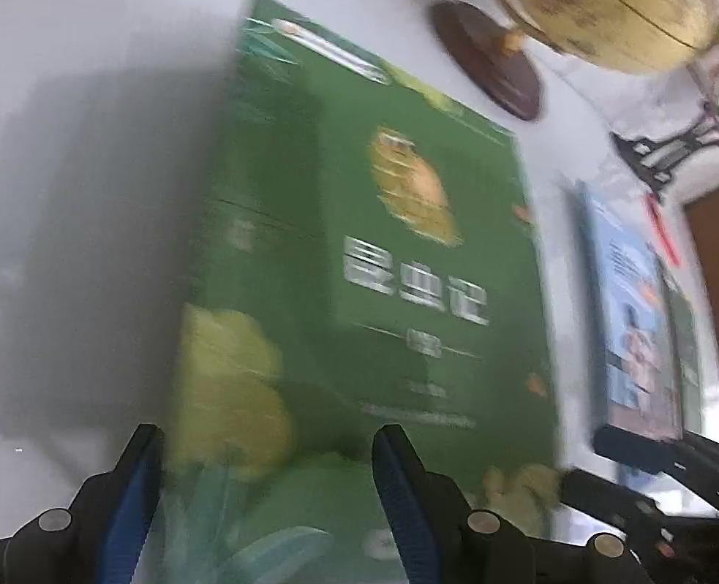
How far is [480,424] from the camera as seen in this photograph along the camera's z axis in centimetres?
16.1

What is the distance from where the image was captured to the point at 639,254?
392mm

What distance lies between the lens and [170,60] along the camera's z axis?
0.176m

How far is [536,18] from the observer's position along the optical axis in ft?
0.920

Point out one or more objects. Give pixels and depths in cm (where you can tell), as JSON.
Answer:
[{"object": "black stand", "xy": [659, 153]}, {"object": "green book", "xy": [374, 299], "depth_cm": 14.8}]

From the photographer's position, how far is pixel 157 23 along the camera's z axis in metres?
0.180

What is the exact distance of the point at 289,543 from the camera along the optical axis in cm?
10.7

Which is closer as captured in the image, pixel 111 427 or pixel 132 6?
pixel 111 427

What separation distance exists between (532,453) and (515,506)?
24 millimetres

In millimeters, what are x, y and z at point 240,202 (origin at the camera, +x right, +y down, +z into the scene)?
(-35, -27, 129)

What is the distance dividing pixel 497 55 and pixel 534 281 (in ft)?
0.783

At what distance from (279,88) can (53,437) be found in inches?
5.69

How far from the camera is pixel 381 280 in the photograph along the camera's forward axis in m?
0.152

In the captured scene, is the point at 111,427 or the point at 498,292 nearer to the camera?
the point at 111,427

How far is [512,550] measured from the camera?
67 millimetres

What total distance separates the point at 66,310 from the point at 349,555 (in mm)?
118

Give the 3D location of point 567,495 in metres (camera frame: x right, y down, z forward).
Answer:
(0.102, 0.090, 0.178)

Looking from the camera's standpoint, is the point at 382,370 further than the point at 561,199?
No
